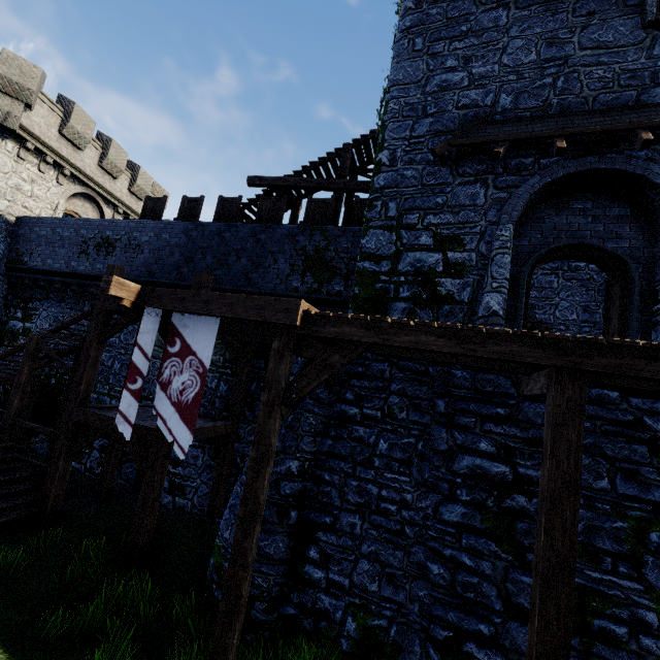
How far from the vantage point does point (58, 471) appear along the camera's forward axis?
8586 mm

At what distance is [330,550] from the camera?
625cm

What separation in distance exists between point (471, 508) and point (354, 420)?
2647 mm

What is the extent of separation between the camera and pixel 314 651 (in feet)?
18.6

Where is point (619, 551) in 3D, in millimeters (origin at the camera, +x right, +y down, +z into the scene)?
(4499, 3441, 5133)

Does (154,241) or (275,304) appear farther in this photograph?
(154,241)

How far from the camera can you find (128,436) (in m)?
6.32

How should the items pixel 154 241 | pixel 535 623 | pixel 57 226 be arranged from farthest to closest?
pixel 57 226 → pixel 154 241 → pixel 535 623

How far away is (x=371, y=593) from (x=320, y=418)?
3.20m

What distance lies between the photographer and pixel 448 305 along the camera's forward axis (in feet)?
24.4

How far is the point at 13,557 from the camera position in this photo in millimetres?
7031

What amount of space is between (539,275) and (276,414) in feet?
45.1

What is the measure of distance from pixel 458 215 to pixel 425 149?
6.87ft

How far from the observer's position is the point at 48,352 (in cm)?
980

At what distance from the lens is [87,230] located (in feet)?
47.5

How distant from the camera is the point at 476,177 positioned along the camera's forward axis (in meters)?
7.80

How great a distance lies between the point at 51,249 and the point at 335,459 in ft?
53.5

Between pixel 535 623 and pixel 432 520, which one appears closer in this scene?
pixel 535 623

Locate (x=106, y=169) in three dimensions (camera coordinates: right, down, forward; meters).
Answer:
(-13.32, -9.57, 19.69)

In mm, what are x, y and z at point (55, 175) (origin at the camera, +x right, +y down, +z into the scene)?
(-14600, -8190, 17531)

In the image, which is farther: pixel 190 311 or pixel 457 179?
pixel 457 179

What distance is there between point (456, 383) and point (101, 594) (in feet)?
26.6

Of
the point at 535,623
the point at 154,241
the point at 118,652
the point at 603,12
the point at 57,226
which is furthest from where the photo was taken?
the point at 57,226
